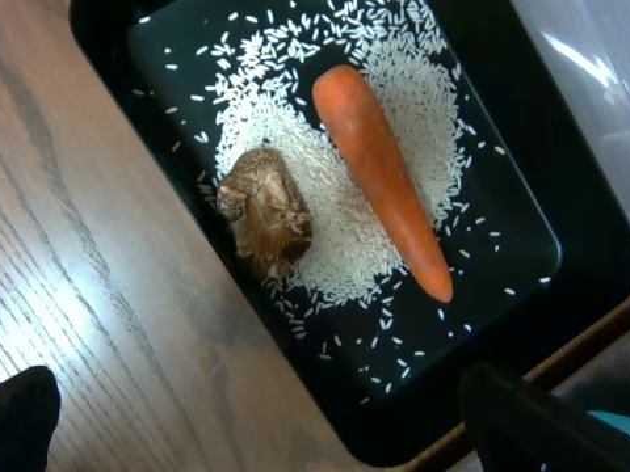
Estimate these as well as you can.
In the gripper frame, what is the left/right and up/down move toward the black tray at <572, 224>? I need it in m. Right 0.181 meters; down 0.029 meters
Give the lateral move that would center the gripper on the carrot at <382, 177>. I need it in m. Right 0.062 meters
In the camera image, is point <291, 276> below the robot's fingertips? No
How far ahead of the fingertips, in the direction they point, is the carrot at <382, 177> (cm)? Approximately 13.7 centimeters
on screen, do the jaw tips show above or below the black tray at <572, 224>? Below
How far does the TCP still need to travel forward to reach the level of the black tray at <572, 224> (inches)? Approximately 6.0 inches
